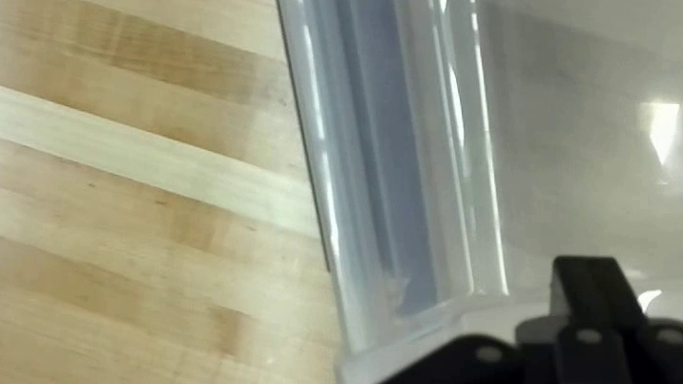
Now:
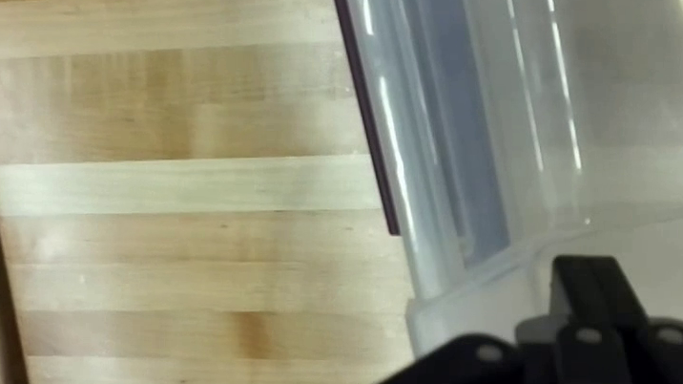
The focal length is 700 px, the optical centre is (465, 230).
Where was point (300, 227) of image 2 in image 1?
[46, 169]
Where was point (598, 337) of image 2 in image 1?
on the gripper
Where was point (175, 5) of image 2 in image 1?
out of view
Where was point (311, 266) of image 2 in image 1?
[49, 207]
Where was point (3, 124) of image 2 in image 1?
out of view
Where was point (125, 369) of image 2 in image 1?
out of view
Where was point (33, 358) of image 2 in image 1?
out of view
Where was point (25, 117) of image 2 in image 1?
out of view
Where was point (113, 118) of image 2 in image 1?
out of view
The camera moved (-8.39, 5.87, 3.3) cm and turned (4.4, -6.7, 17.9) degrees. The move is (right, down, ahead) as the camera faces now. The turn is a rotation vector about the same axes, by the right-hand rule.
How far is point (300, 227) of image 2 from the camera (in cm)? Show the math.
Same point in image 1: (46, 169)
Lens distortion: small
With the camera's turn undone = (46, 169) rotated by (-4.4, 6.7, -17.9) degrees = (158, 336)
Disparity in x = 158 - 300 = -142 px
Pixels from centre = 158 - 465 = -307 px
Depth = (focal length * move right - pixels from centre * move ahead) / disparity = (700 * (-8.39) - (-307) * 3.3) / (-142) = (-5873 - (-1013.1)) / (-142) = -4859.9 / (-142) = 34.2 cm
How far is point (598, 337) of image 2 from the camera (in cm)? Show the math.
Same point in image 1: it moves with the camera, so can't triangulate
Depth by eye ~ 12.7 cm
